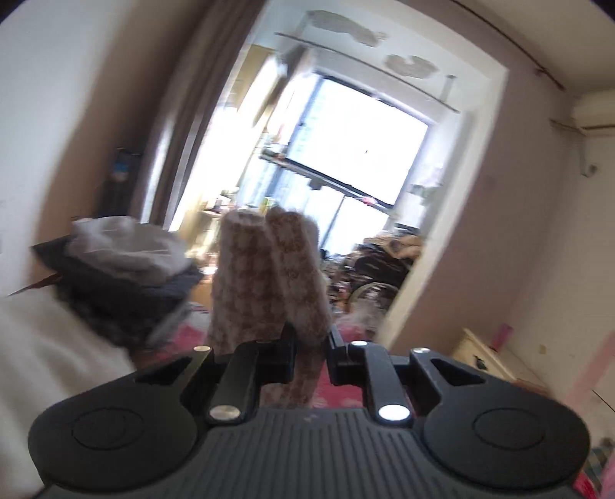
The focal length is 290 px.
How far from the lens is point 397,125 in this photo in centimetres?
310.0

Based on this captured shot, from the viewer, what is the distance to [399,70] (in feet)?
8.35

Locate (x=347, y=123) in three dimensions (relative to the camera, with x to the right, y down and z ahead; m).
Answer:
(0.452, -1.662, 3.126)

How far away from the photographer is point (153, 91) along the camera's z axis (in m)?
1.26

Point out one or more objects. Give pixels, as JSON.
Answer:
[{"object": "big bright window", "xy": [365, 141]}, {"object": "air conditioner", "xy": [593, 109]}]

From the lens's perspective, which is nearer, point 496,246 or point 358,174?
point 496,246

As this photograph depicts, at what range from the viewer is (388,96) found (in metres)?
2.80

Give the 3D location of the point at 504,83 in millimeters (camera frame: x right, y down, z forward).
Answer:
(1323, -1225, 1324)

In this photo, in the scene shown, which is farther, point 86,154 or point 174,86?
point 174,86

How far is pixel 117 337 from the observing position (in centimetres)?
36.4

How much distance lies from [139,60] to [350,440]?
172.6 centimetres

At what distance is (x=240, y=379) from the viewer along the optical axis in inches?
2.99

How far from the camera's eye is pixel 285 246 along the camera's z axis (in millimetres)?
123

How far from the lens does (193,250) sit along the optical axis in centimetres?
220.6

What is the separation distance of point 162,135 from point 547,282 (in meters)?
2.48

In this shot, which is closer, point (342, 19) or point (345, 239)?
point (342, 19)

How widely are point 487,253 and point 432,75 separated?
213.2cm

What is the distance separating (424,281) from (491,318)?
0.59 meters
